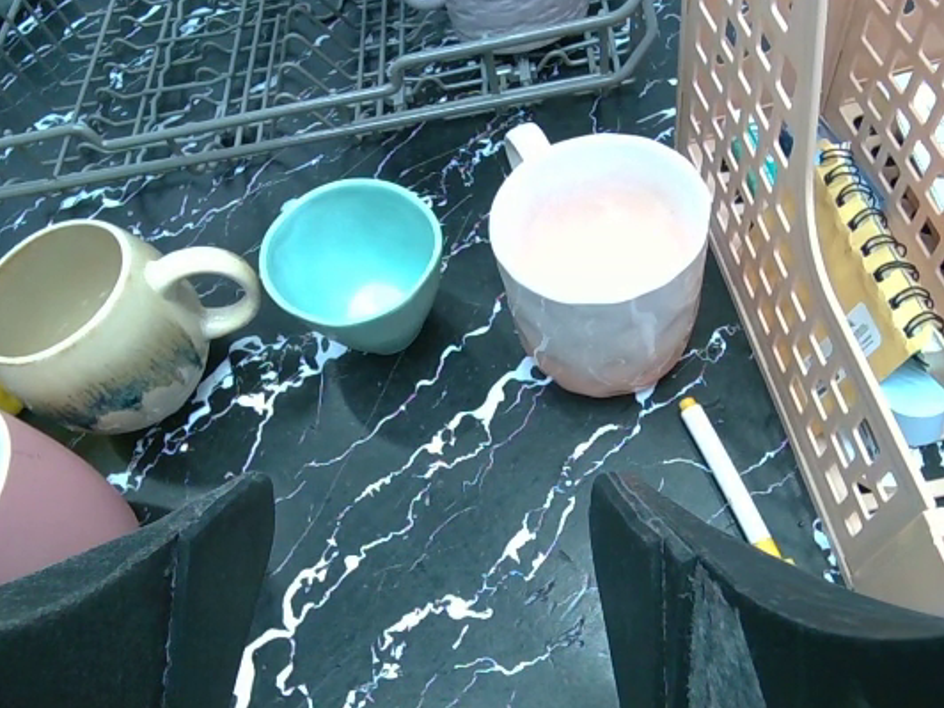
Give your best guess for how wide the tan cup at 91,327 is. Approximately 10.9 centimetres.
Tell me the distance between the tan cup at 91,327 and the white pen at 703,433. Approximately 27.8 centimetres.
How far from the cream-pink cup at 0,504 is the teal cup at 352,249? Approximately 20.4 centimetres.
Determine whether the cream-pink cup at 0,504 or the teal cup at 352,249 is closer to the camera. The cream-pink cup.
